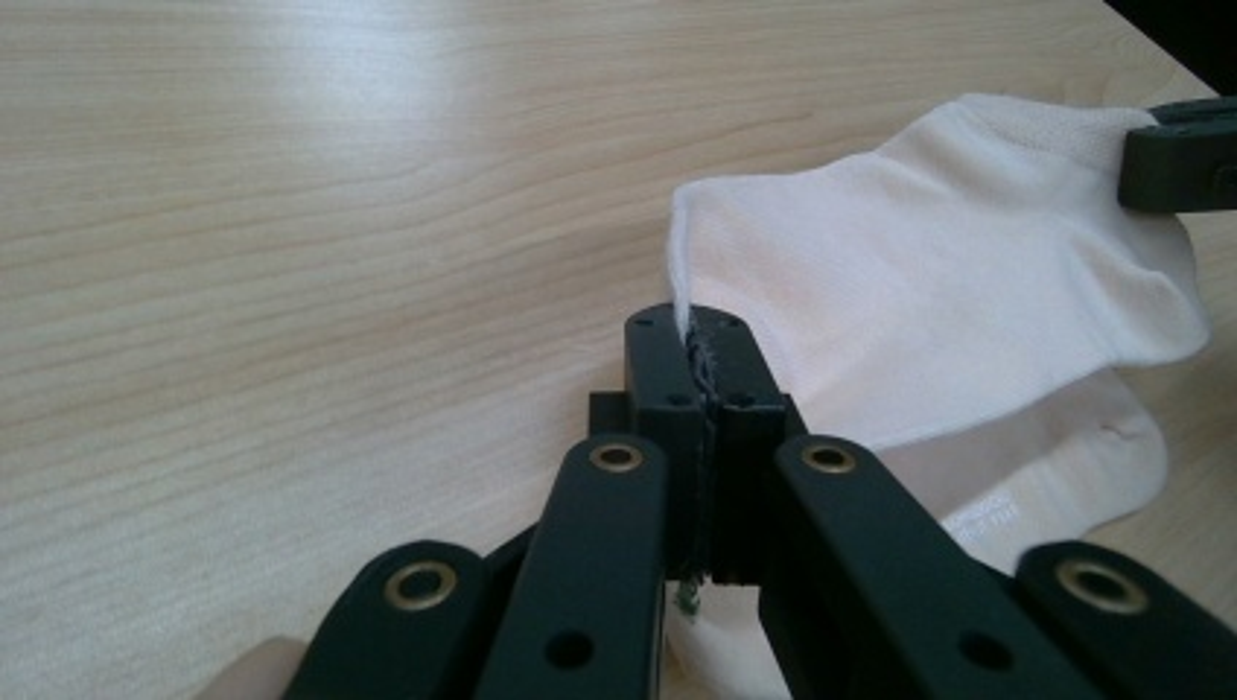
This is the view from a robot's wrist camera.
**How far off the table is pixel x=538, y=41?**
0.0cm

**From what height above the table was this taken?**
13.7cm

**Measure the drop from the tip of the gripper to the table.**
4.4cm

